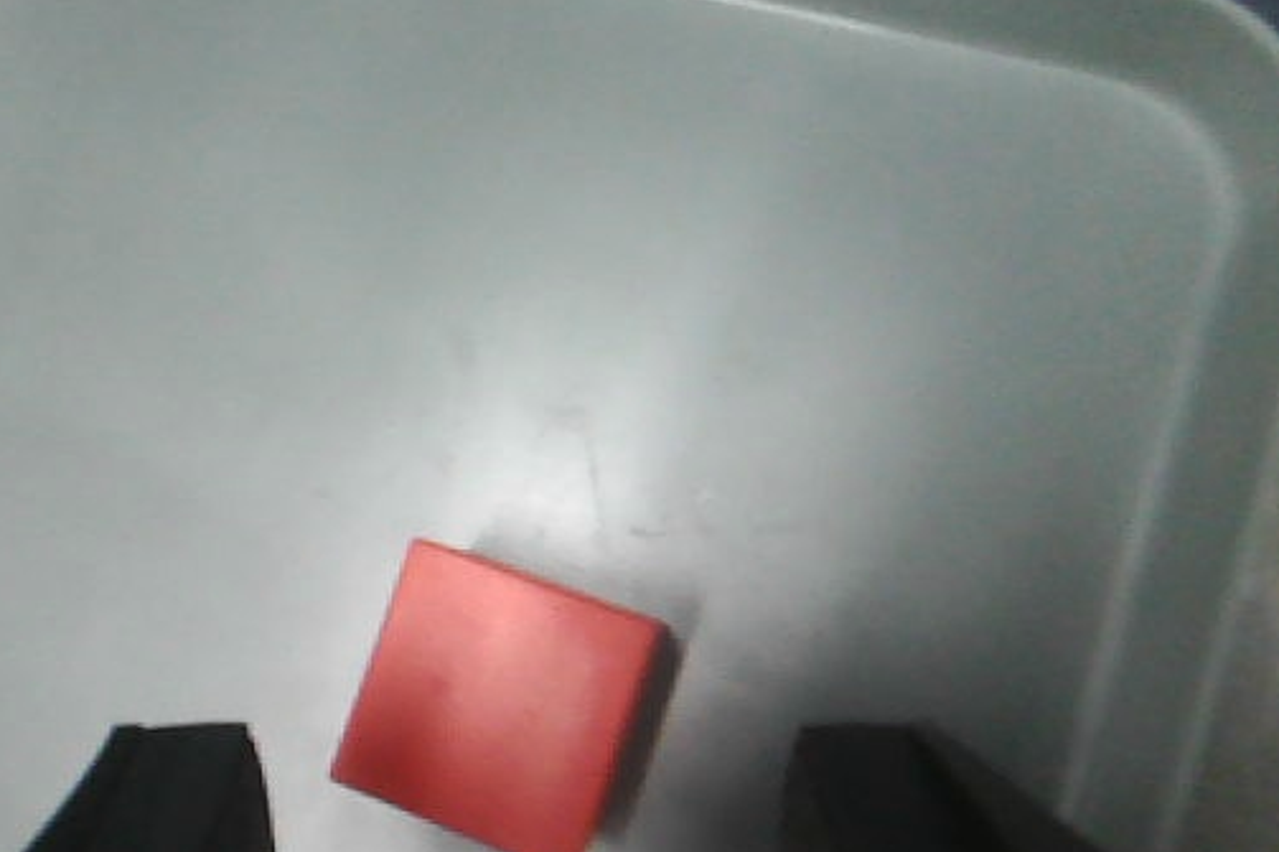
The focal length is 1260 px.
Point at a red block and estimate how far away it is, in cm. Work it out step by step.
Location: (499, 695)
Opposite edges: (453, 828), (541, 581)
Size in pixels = √((541 - 453)² + (828 - 581)²) = 262 px
True size ≈ 3.4 cm
Distance from the camera = focal length · true size / size in pixels = 1260 · 3.4 / 262 = 16.4 cm
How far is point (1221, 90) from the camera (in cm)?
18.7
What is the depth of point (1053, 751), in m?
0.185
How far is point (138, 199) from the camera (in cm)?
23.3
